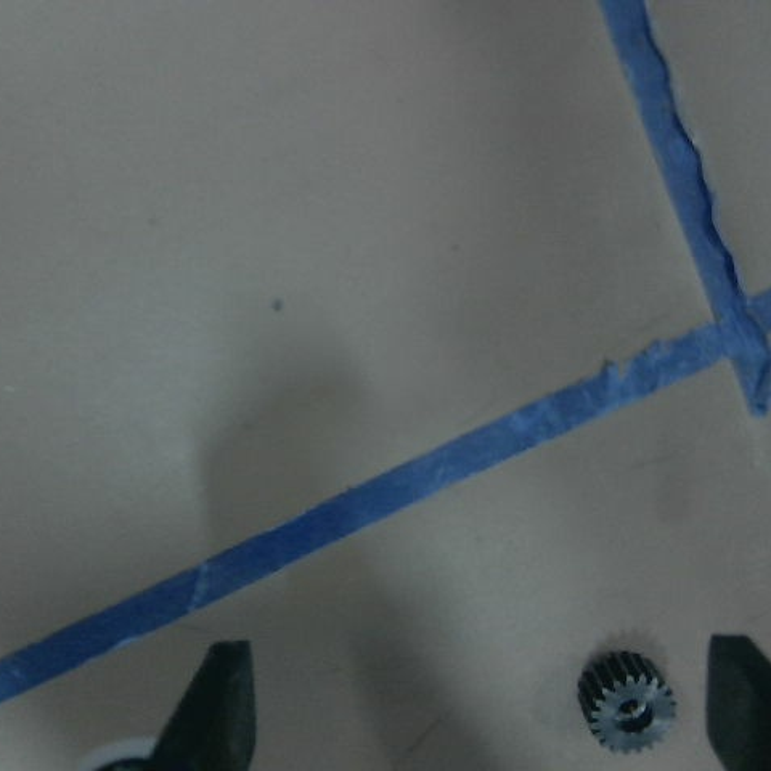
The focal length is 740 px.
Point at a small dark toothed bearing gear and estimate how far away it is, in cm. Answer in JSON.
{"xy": [628, 705], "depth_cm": 18.3}
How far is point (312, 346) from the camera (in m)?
0.166
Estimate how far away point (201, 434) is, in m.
0.168
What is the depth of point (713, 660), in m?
0.142
